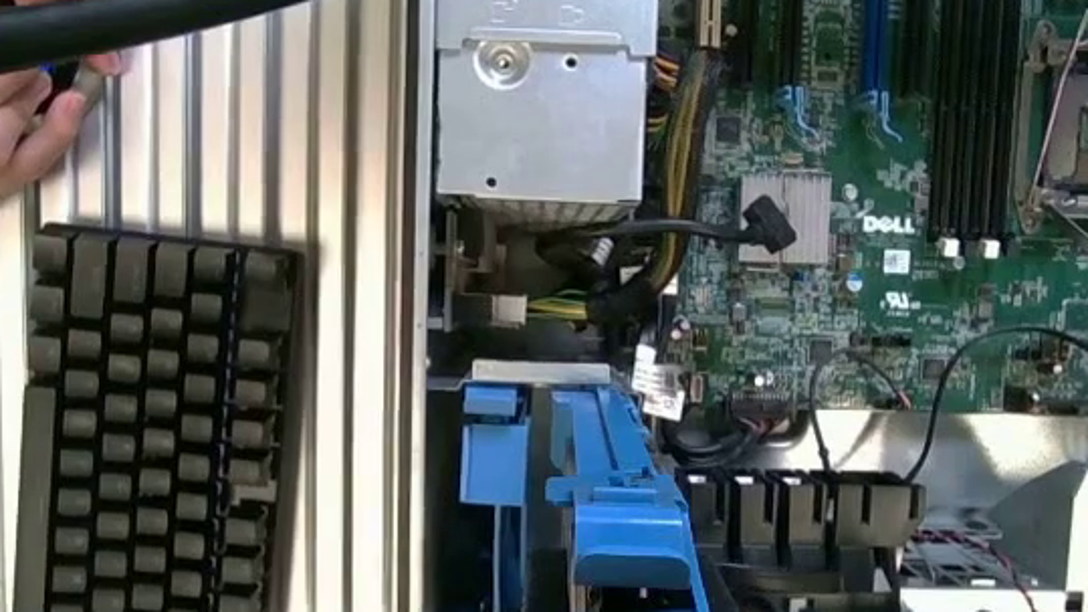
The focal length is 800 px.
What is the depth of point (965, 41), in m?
0.387
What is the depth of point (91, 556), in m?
0.390
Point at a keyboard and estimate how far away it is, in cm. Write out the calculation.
Location: (160, 461)
Endpoints: (18, 516), (272, 531)
Size in pixels = sqrt((272 - 18)**2 + (531 - 516)**2) = 254 px
Actual size ~ 12.2 cm
Distance = focal length * actual size / size in pixels = 800 * 12.2 / 254 = 38.4 cm
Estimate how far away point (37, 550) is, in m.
0.384
